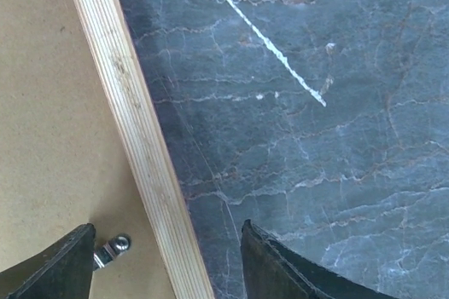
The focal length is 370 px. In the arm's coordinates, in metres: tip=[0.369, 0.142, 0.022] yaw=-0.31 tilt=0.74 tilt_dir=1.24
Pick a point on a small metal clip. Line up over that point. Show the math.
Small metal clip: at (116, 246)
Going straight down, the gripper lands at: (167, 231)
Error right in the image: about -0.022 m
Error up in the image: about -0.008 m
Image right, in the arm's axes = (cos(yaw), sin(yaw)) = (cos(-0.31), sin(-0.31)) = (0.952, -0.305)
Image up, in the arm's axes = (-sin(yaw), cos(yaw)) = (0.305, 0.952)
Move = error right * image right + error up * image up = -0.022 * (0.952, -0.305) + (-0.008) * (0.305, 0.952) = (-0.023, -0.001) m
Target = tip + move = (0.369, 0.142) + (-0.023, -0.001) = (0.346, 0.141) m
Length of the move = sqrt((-0.023)^2 + (-0.001)^2) = 0.023 m
Already lined up (within 0.02 m)? 0.023 >= 0.02, so no
